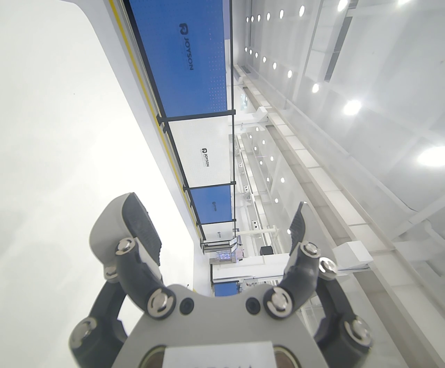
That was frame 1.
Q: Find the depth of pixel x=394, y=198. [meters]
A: 2.68m
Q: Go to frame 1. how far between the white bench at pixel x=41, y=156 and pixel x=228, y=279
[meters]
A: 4.38m
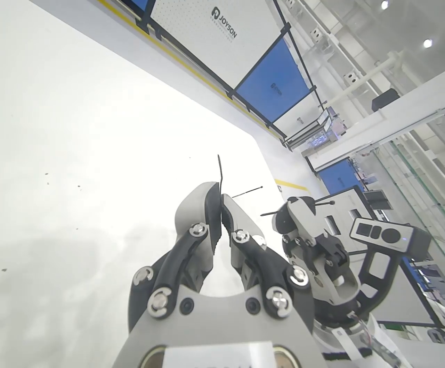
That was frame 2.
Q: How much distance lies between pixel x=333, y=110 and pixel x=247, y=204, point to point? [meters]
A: 4.17m
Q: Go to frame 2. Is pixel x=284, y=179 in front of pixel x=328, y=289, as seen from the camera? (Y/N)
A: N
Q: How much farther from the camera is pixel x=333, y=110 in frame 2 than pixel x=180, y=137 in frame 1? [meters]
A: 0.97m
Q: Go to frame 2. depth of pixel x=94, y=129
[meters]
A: 0.22m
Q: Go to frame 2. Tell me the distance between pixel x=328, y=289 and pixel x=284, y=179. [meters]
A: 2.59m
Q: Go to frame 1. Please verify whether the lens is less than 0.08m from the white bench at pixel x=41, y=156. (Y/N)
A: N
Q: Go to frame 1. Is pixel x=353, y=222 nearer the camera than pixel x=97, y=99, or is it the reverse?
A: pixel x=97, y=99
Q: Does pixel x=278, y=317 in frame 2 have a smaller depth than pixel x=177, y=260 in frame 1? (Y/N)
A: Y
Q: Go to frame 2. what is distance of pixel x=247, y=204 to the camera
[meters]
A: 0.43m
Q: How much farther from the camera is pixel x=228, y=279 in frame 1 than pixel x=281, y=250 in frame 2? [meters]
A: 3.52m
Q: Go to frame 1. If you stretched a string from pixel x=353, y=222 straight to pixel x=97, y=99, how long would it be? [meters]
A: 4.27m
